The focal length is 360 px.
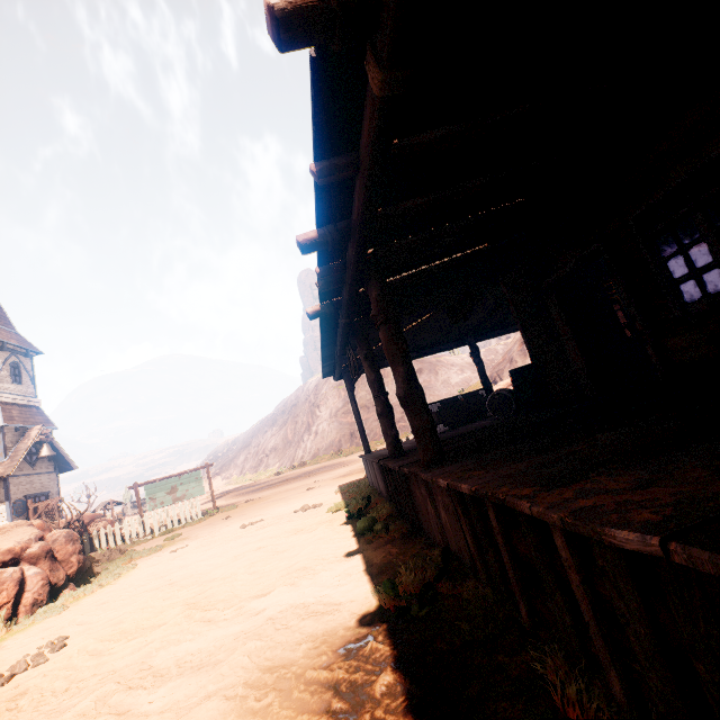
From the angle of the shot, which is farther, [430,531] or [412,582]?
[430,531]

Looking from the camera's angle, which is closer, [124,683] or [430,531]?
[124,683]

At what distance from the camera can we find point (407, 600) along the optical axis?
313 centimetres

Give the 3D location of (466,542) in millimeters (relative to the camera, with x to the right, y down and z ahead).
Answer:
(957, 1646, 3242)

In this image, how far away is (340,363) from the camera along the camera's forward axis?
913 cm

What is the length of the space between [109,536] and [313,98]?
1736cm

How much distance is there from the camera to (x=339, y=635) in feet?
10.1

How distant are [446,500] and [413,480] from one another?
123 cm

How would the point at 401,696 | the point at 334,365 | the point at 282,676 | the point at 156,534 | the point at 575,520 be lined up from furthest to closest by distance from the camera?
the point at 156,534 → the point at 334,365 → the point at 282,676 → the point at 401,696 → the point at 575,520

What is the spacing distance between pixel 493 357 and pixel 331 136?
5150 centimetres

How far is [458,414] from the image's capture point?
404 inches

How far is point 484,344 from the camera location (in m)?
66.8

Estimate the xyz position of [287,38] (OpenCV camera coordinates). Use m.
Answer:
(-0.35, -1.57, 1.76)

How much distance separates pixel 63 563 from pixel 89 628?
4135 millimetres

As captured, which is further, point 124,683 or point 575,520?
point 124,683

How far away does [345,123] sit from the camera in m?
2.59

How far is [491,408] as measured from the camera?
835 centimetres

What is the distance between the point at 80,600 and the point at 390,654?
8.01 meters

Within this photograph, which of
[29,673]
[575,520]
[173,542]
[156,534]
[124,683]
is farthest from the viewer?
[156,534]

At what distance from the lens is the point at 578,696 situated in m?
1.71

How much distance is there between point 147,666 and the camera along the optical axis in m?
3.58

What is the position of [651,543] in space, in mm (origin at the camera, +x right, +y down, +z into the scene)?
(914, 576, 1127)

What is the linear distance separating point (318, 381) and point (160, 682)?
60.0 metres
